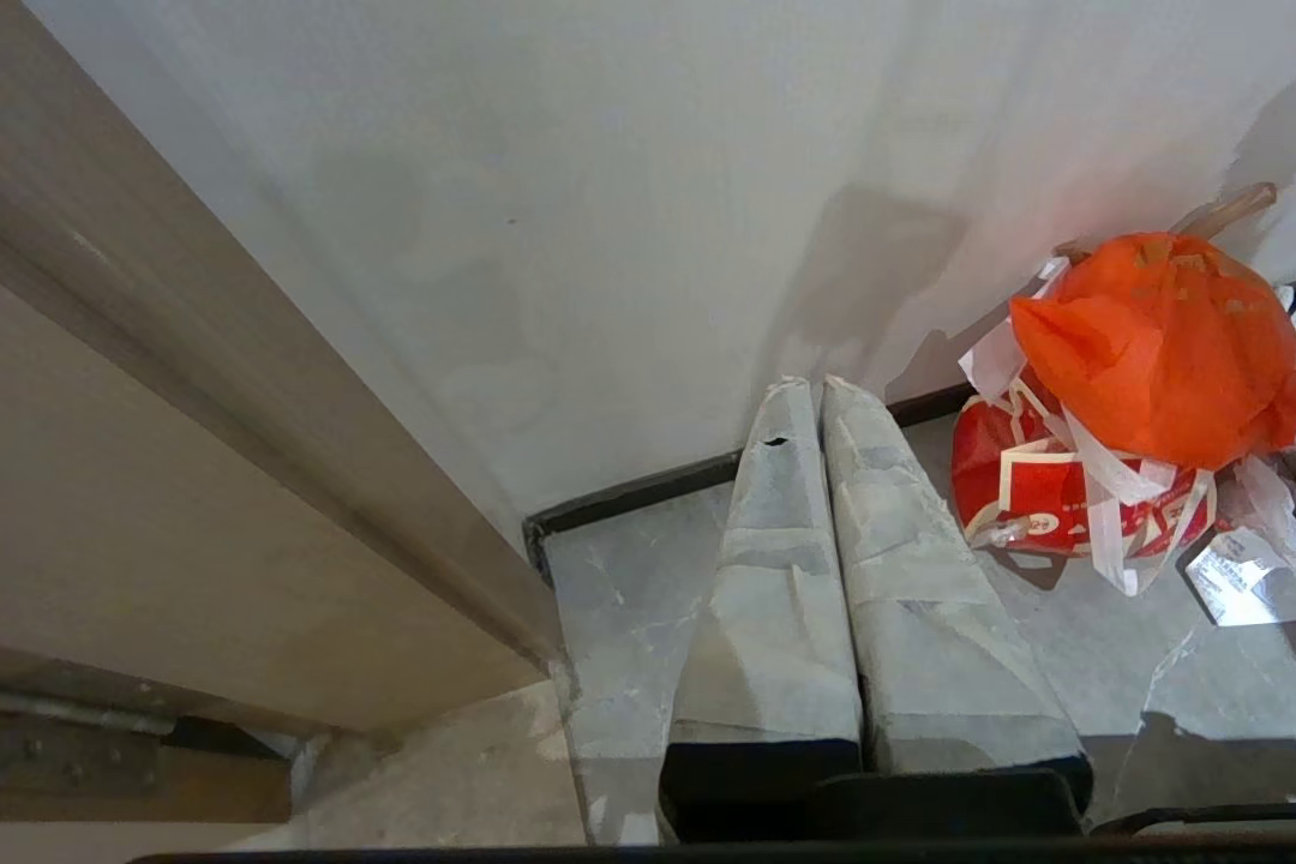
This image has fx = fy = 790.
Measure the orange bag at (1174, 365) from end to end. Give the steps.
Real size ≈ 19.8 cm
Endpoints: (1101, 246), (1233, 460)
Size in the image = sqrt((1233 - 1101)^2 + (460 - 246)^2) = 251 px
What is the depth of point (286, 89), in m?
0.36
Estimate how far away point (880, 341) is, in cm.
73.3
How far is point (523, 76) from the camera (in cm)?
39.2
